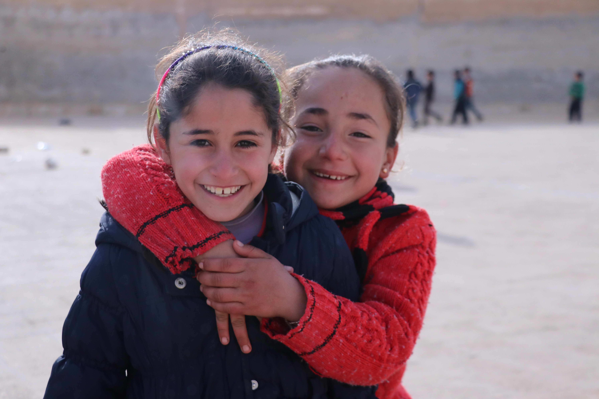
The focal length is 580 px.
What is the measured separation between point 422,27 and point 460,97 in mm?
15984

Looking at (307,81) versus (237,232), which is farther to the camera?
(307,81)

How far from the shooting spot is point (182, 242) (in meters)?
1.38

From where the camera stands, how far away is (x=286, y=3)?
34312mm

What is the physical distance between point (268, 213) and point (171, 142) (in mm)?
309

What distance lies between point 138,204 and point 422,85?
770 inches

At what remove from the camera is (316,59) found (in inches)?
82.7

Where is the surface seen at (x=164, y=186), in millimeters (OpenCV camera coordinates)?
(-342, -33, 1471)

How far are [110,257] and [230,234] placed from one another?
297 mm

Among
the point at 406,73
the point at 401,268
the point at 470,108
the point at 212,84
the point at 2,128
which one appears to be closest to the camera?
the point at 212,84

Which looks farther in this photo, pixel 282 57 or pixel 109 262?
pixel 282 57

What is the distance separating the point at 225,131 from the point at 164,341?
0.52 meters

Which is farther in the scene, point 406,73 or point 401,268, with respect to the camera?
point 406,73

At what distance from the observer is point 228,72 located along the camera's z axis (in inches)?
55.9

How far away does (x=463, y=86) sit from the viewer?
18.5 meters

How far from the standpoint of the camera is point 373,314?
1.49 m

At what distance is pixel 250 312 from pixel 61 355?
1.51ft

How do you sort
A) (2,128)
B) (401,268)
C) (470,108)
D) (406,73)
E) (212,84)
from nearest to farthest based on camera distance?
(212,84) < (401,268) < (2,128) < (470,108) < (406,73)

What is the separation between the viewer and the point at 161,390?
4.53 feet

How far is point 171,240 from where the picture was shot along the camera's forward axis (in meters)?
1.39

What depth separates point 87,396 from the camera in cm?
138

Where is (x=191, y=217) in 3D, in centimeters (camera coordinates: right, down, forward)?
(-26, 4, 142)

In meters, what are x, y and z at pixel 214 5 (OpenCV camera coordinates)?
(-4.86, -11.05, 33.12)
